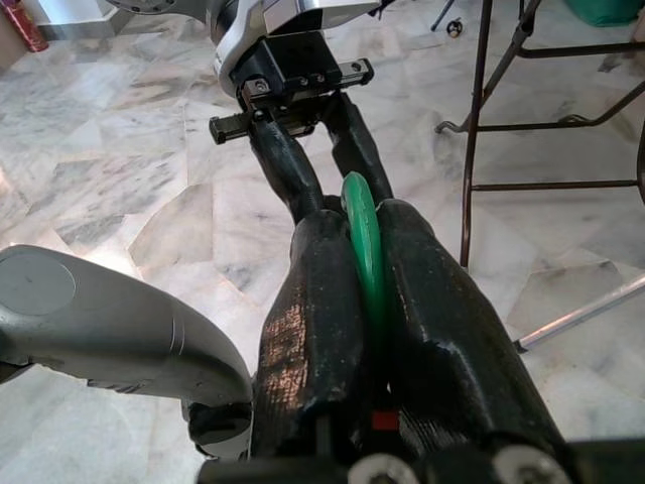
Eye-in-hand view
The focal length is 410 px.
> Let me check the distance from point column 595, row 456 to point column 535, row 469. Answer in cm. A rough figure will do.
1
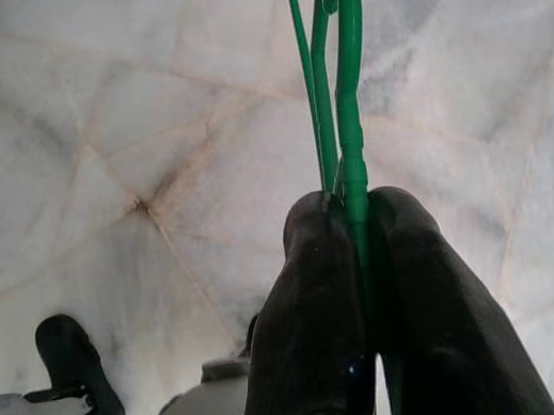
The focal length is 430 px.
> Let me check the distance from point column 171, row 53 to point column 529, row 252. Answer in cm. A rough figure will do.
63
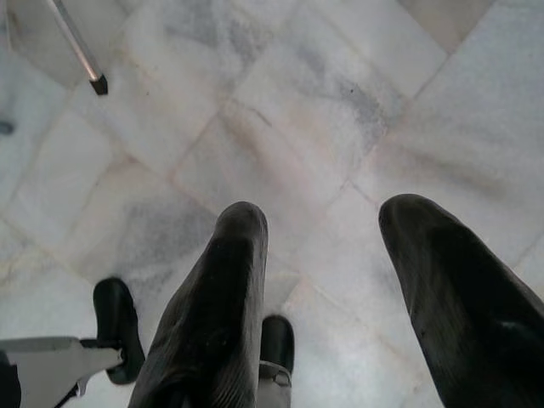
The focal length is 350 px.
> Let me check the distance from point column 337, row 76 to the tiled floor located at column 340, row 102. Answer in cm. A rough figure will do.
5
